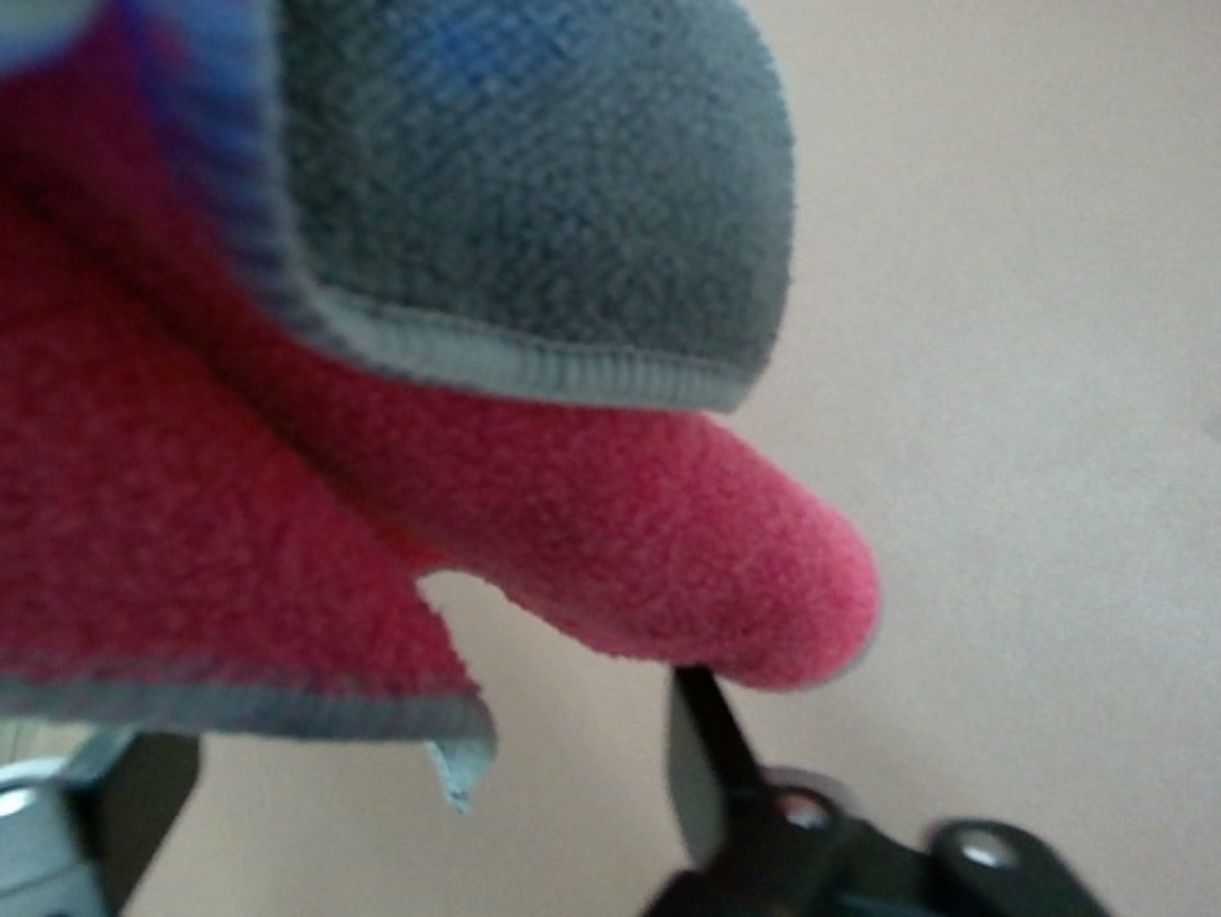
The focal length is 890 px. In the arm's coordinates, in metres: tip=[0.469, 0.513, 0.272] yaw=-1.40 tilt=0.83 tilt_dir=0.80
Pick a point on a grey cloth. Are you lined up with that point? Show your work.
Grey cloth: pixel (535, 127)
Going straight down, the gripper lands at: (837, 788)
Error right in the image ≈ 0.074 m, after correcting for the viewing angle (in raw pixels, the point is left of the landing spot)
Error up in the image ≈ 0.028 m
Image right, in the arm's axes = (cos(yaw), sin(yaw)) = (cos(-1.40), sin(-1.40)) = (0.170, -0.985)
Image up, in the arm's axes = (-sin(yaw), cos(yaw)) = (0.985, 0.170)
Move = error right × image right + error up × image up = 0.074 × (0.170, -0.985) + 0.028 × (0.985, 0.170) = (0.040, -0.068) m
Goal = tip + move = (0.469, 0.513) + (0.040, -0.068) = (0.509, 0.445) m
Length of the move = √(0.040² + (-0.068)²) = 0.079 m
Lined up (within 0.02 m)? 0.079 ≥ 0.02, so no
